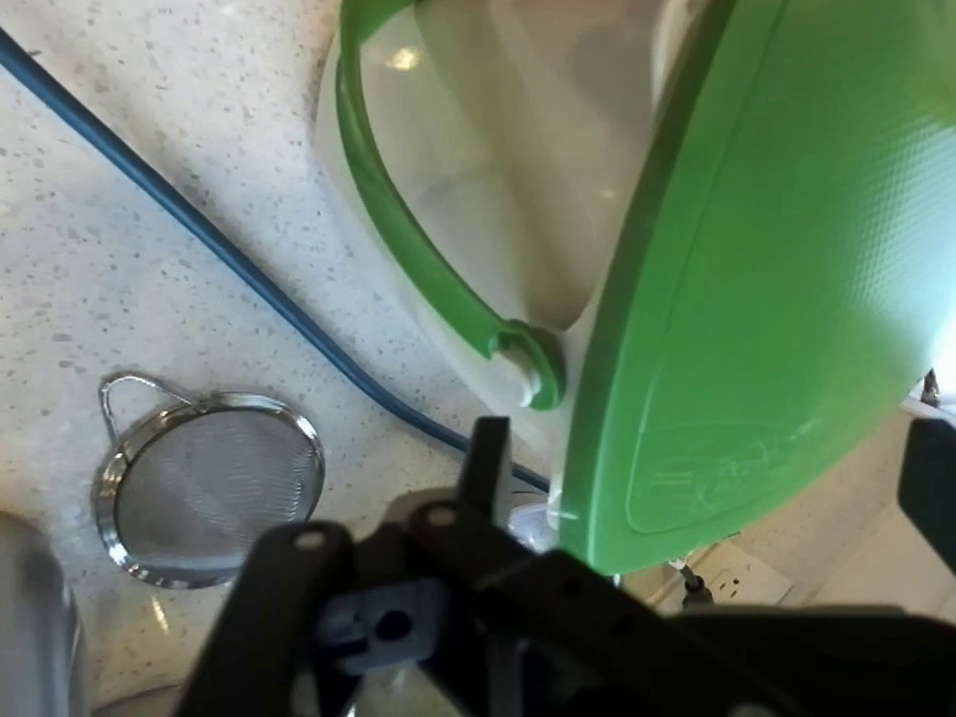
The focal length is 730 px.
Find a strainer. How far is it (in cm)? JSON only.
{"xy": [213, 469], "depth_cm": 33.1}
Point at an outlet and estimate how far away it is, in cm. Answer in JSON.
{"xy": [744, 584], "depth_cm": 66.7}
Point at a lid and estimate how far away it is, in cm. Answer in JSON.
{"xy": [867, 116], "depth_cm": 17.7}
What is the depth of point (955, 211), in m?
0.236
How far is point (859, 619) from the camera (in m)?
0.095
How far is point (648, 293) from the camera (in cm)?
15.9
